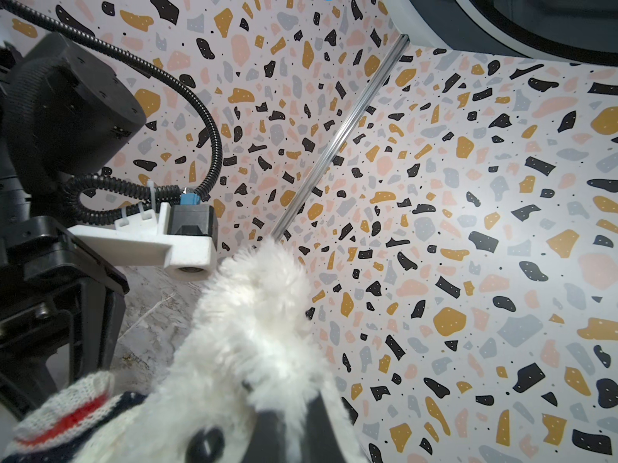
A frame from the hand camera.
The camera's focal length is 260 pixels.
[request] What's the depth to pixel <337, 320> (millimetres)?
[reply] Looks like 757 mm.
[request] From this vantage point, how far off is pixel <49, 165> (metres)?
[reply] 0.161 m.
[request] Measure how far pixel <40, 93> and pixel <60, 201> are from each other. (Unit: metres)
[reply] 0.063 m
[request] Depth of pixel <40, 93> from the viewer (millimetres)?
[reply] Around 144 mm.
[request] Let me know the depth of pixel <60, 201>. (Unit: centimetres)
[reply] That's 16.7 cm.
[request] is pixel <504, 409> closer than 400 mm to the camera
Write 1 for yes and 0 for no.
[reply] 0
